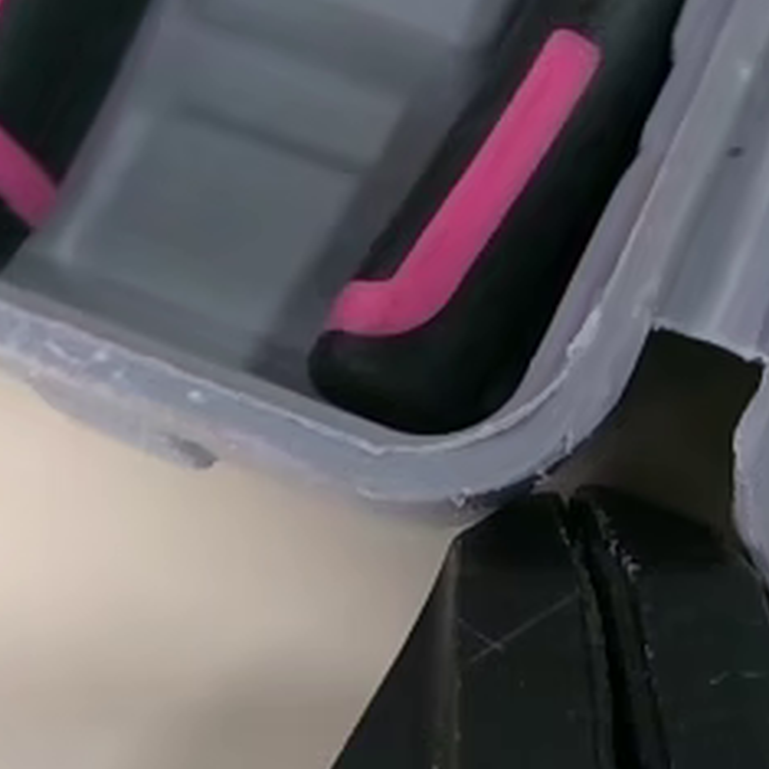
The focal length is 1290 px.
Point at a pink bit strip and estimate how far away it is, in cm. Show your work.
Pixel: (394, 305)
Edge pixels: (364, 334), (598, 47)
Size in the image = √((598 − 364)² + (334 − 47)²) = 370 px
Real size ≈ 2.7 cm
Depth = focal length × real size ÷ size in the image = 1290 × 2.7 ÷ 370 = 9.4 cm
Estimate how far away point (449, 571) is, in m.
0.077
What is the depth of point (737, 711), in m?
0.066
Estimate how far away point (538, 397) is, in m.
0.084
